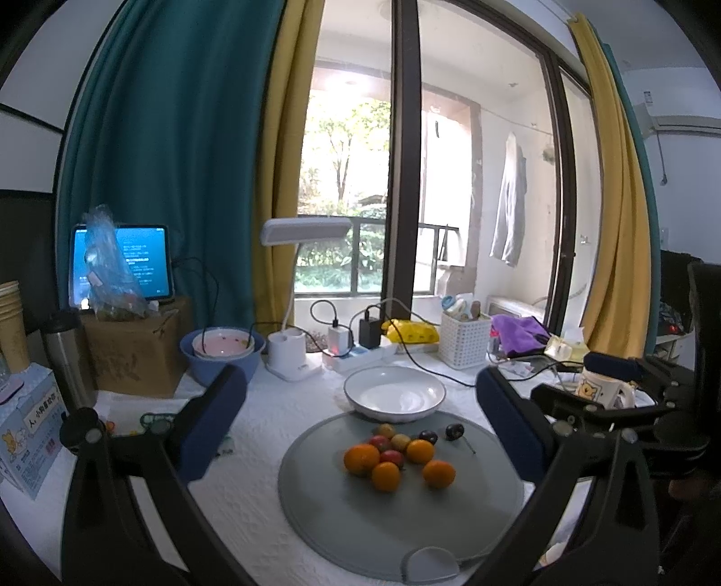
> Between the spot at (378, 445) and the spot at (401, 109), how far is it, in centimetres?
Around 77.1 centimetres.
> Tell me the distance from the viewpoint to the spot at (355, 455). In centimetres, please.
That's 28.4 centimetres.
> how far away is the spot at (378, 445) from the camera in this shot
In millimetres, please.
321 millimetres or so.
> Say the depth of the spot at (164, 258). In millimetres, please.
Its depth is about 489 millimetres.
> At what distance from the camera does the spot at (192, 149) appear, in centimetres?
Roughly 46.4 centimetres from the viewpoint.
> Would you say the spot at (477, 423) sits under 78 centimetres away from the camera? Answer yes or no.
Yes
